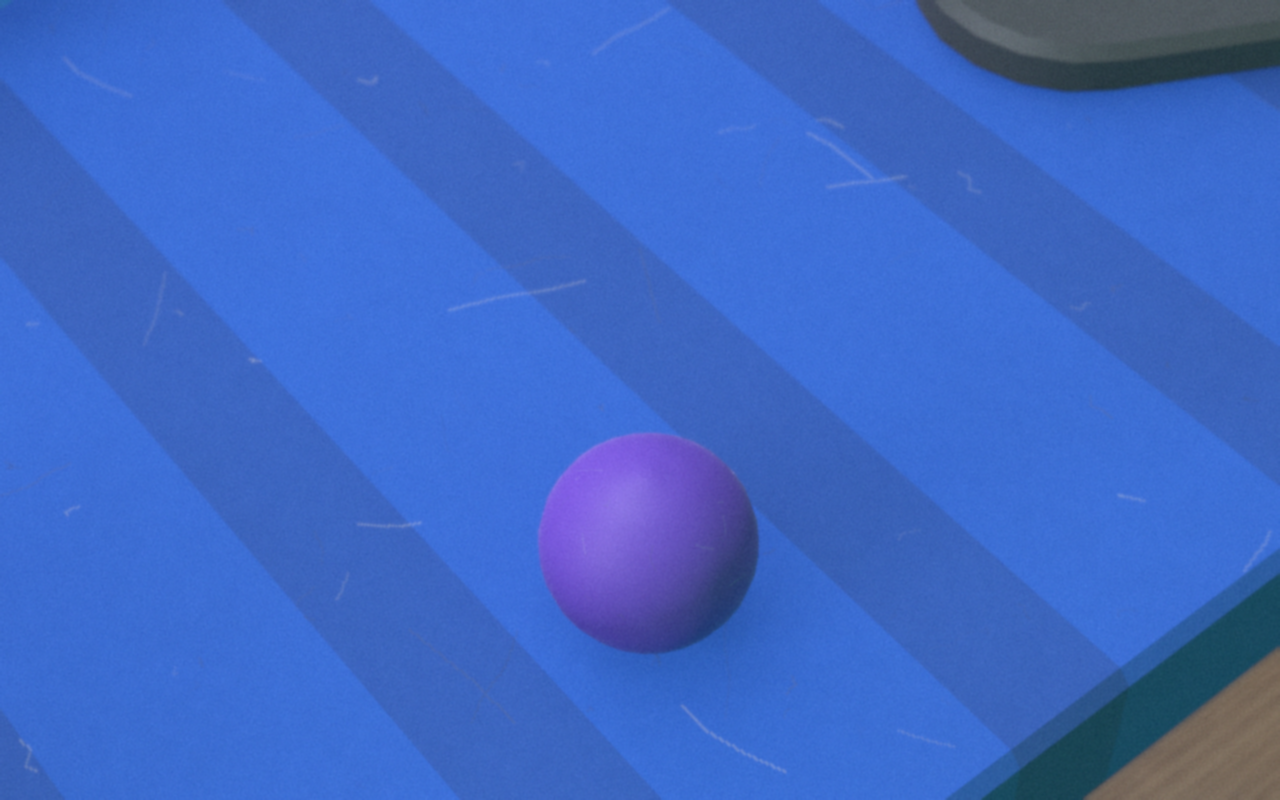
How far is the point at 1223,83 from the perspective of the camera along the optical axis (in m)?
0.358

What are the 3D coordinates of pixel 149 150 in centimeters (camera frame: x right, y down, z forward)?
(-7.7, -3.9, 35.4)

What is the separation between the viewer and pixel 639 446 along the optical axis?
27.7cm

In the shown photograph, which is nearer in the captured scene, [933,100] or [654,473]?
[654,473]

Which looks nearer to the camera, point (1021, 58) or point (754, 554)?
point (754, 554)

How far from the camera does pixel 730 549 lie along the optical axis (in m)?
0.274

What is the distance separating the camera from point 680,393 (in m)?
0.318

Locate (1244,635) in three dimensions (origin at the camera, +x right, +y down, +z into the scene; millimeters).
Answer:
(82, 32, 304)

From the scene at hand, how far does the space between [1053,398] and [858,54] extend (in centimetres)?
7.8

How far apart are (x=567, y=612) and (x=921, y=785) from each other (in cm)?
4.8

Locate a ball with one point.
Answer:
[648,543]

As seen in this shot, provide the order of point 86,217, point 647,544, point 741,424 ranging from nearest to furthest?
point 647,544, point 741,424, point 86,217

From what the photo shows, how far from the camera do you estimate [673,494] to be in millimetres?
271

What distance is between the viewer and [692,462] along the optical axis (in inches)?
10.86

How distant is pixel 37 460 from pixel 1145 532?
0.500 ft

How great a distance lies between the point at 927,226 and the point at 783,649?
0.263ft

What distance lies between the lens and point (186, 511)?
30.6 cm

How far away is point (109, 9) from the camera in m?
0.377
